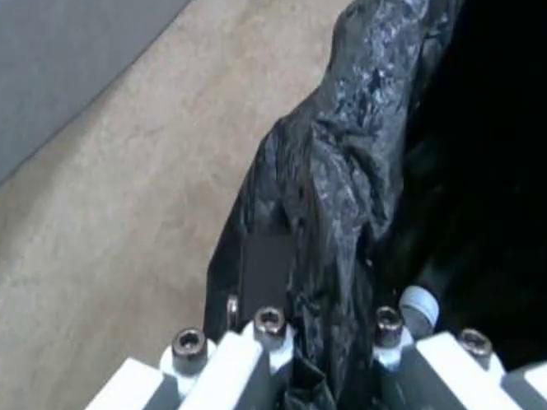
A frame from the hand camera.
The surface at (285, 253) and the surface at (129, 67) sit about sixty centimetres from each other.
distance from the surface at (424, 64) to the surface at (199, 36) is roughly sixty-two centimetres
The surface at (21, 104) sits forty-nine centimetres from the camera.
